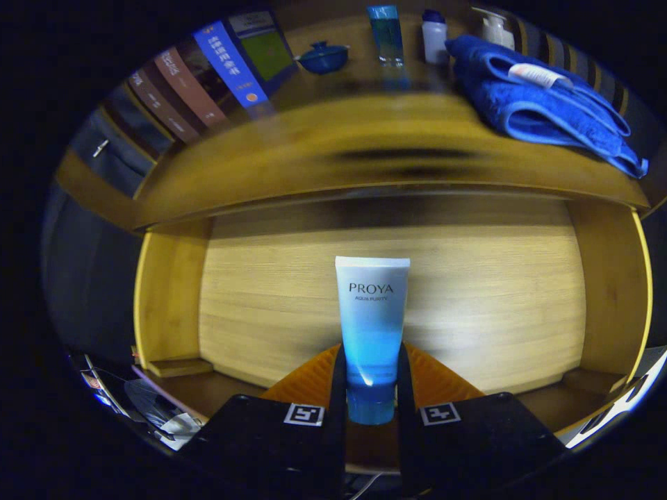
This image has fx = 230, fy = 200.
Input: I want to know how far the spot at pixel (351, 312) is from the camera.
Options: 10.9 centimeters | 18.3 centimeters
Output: 10.9 centimeters
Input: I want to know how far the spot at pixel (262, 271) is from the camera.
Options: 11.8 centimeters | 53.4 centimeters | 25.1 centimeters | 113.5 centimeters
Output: 25.1 centimeters
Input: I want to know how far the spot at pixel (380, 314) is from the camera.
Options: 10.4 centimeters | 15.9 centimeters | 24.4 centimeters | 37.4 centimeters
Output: 10.4 centimeters
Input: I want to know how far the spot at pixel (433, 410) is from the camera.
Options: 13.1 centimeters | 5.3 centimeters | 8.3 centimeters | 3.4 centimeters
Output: 5.3 centimeters
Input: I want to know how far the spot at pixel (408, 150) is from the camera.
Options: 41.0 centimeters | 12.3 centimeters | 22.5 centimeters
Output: 12.3 centimeters
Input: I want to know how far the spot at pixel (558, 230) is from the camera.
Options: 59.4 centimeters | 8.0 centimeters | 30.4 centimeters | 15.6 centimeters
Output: 15.6 centimeters
